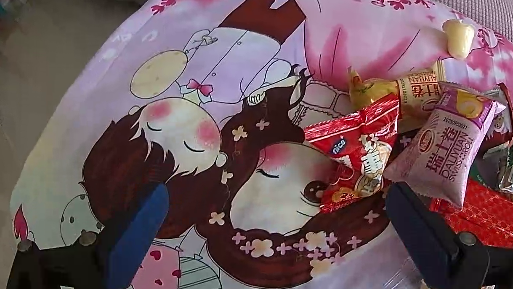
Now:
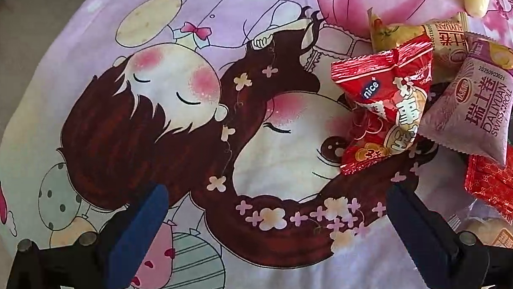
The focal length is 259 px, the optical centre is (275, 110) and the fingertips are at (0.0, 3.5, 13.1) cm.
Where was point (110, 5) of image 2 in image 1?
[123, 55]
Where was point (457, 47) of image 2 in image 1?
[429, 97]
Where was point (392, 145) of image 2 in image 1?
[361, 189]
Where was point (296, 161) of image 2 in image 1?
[283, 201]
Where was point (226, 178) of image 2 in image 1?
[225, 214]
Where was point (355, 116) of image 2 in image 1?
[332, 164]
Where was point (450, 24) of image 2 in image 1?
[423, 76]
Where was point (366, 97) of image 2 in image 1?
[334, 153]
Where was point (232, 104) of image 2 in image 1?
[231, 153]
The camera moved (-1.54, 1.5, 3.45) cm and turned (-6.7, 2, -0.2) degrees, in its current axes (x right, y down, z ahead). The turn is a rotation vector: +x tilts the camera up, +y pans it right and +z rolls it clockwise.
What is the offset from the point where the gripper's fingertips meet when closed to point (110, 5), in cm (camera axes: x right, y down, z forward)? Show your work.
In image 1: (123, 55)
Lens distortion: too large to triangulate
Estimated depth ≈ 22.3 cm
Right of the camera ≈ -18.0 cm
Down from the camera ≈ -11.4 cm
Offset = (right, down, depth) - fingertips = (-18.0, -11.4, 22.3) - (0.0, 3.5, 13.1) = (-18.0, -14.9, 9.2) cm
Would closing now pinch that exact spot? no
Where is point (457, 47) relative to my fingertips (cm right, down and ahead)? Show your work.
In image 1: (429, 97)
Lens distortion: too large to triangulate
Estimated depth ≈ 15.6 cm
Right of the camera ≈ 13.8 cm
Down from the camera ≈ -4.7 cm
Offset = (right, down, depth) - fingertips = (13.8, -4.7, 15.6) - (0.0, 3.5, 13.1) = (13.8, -8.2, 2.5) cm
Would closing now pinch that exact spot? no
